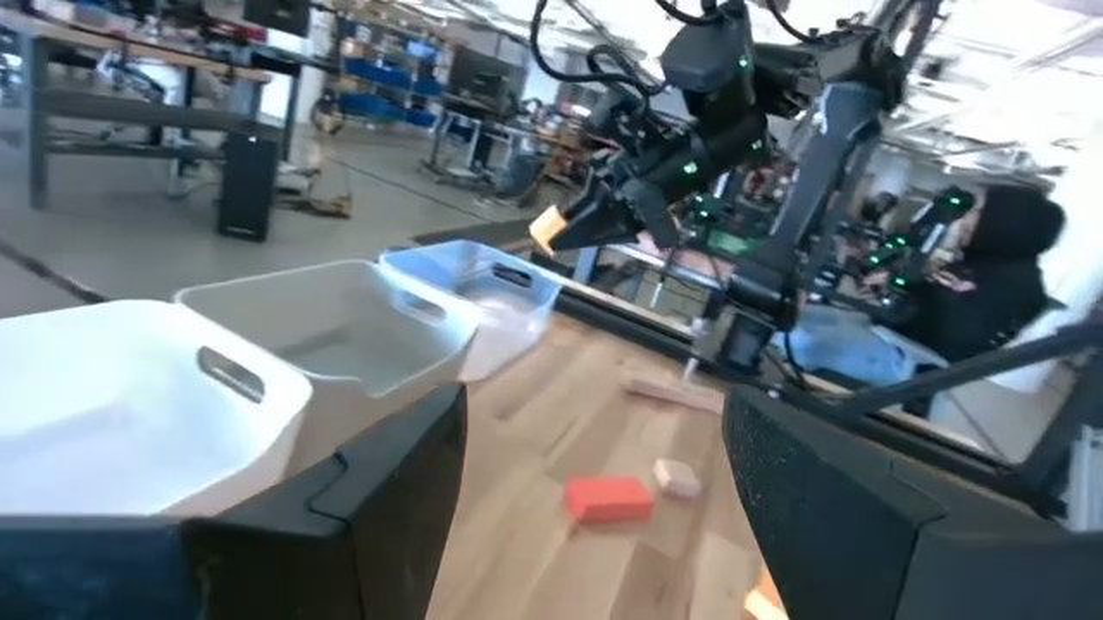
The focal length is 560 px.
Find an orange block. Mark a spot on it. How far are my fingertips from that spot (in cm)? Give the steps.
Where the fingertips would meet: pixel (607, 412), depth ≈ 11.0 cm
Orange block: pixel (607, 500), depth ≈ 39.0 cm
Forward = object depth − fingertip depth = 39.0 − 11.0 = 28.0 cm
Right of the fingertips ≈ 2.6 cm
Down from the fingertips ≈ 11.0 cm
Straight-line distance = √(forward² + right² + down²) = √(28.0² + 2.6² + 11.0²) = 30.2 cm
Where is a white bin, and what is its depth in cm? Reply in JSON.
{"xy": [150, 405], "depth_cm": 33.6}
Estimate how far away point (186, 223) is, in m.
3.01
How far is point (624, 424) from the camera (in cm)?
53.1
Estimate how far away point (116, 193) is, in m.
3.09
